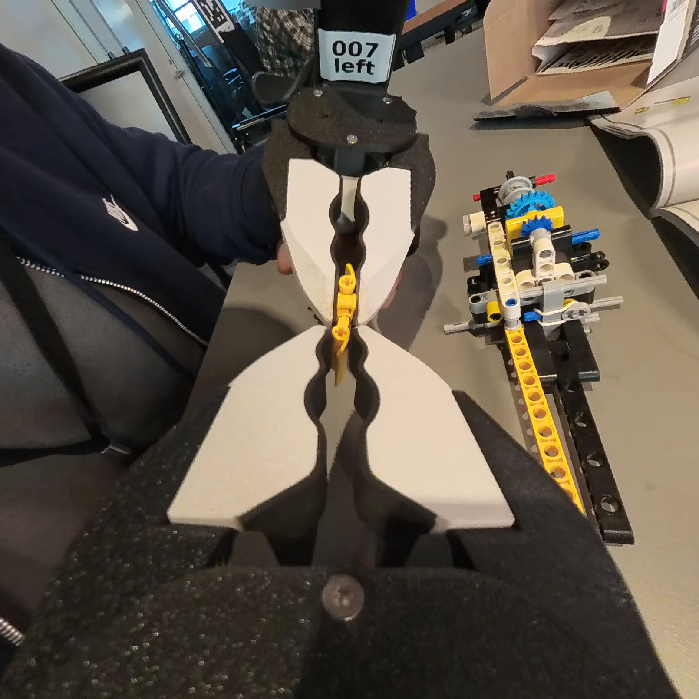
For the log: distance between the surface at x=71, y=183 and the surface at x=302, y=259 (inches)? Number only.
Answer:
9.8
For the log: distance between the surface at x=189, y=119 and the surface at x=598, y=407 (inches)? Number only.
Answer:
163.7
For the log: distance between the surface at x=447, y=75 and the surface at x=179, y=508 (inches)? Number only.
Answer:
25.3
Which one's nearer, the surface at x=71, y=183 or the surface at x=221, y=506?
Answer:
surface at x=221, y=506
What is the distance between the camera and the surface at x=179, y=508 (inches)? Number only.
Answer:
2.5
